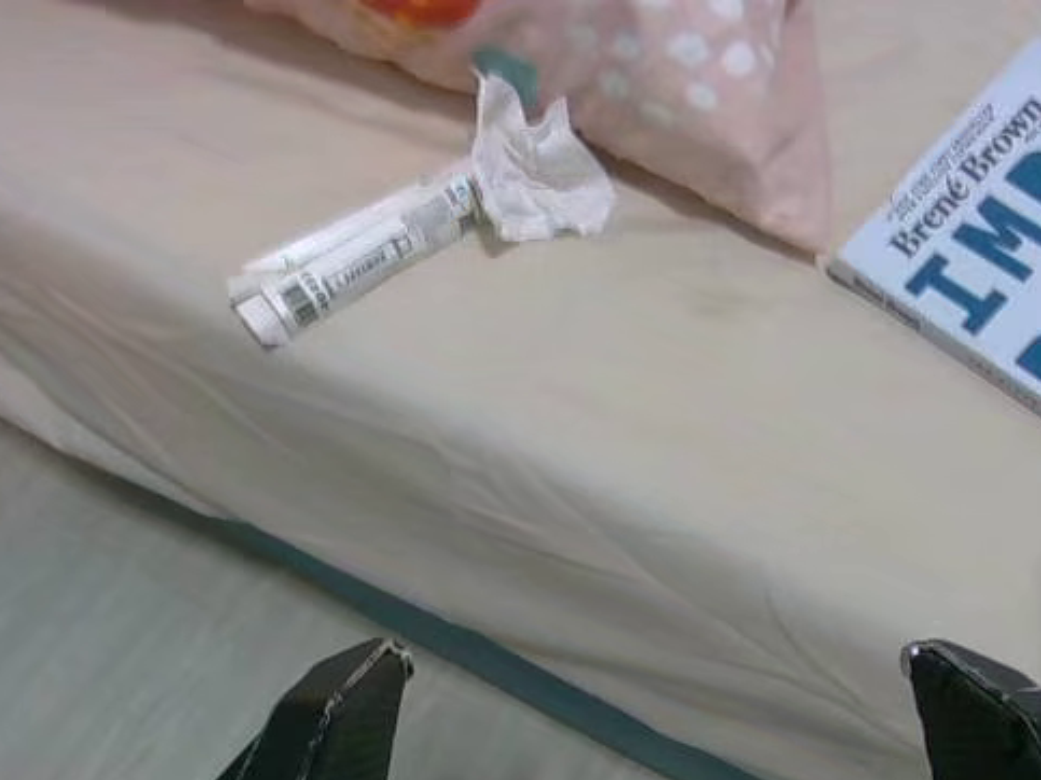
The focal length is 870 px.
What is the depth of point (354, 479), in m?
0.43
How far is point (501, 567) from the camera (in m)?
0.42
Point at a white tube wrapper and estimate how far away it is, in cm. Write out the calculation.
Position in the image: (533, 182)
Opposite edges: (273, 250), (578, 140)
Size in the image = sqrt((578 - 273)^2 + (250 - 140)^2) = 324 px
True size ≈ 15.3 cm
Distance from the camera = focal length * true size / size in the image = 870 * 15.3 / 324 = 41.1 cm
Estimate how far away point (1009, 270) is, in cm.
40.9
